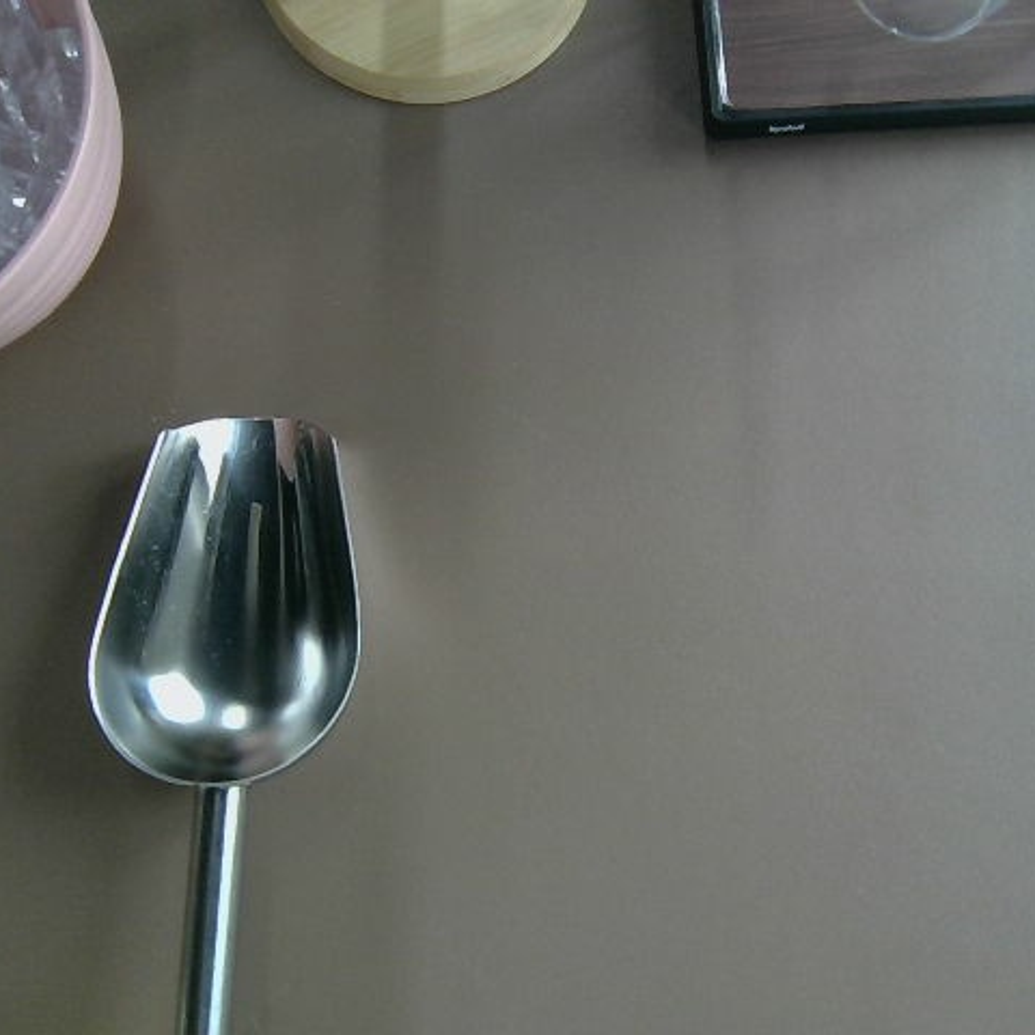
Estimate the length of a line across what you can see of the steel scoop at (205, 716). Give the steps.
Physical size ≈ 8.4 cm
Edges: (87, 680), (310, 749)
Size in the image = √((310 - 87)² + (749 - 680)²) = 233 px
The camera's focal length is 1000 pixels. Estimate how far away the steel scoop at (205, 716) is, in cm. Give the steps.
Depth = focal length · physical size / size in the image = 1000 · 8.4 / 233 = 36.1 cm
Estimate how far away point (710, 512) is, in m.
0.422
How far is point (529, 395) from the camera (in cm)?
42.4
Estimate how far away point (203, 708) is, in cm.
38.0
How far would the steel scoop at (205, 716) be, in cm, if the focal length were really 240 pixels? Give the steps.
Depth = focal length · physical size / size in the image = 240 · 8.4 / 233 = 8.7 cm
